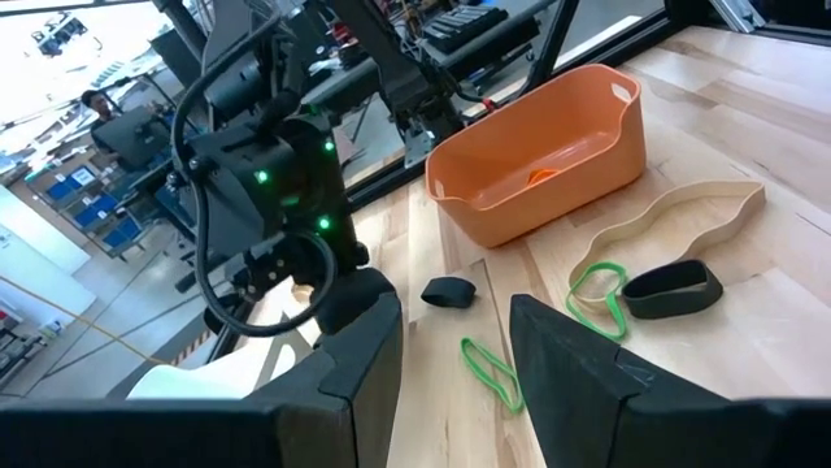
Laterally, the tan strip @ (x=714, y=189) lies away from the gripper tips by 21.4 cm to the right.
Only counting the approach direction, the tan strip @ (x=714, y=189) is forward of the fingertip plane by 21.6 cm.
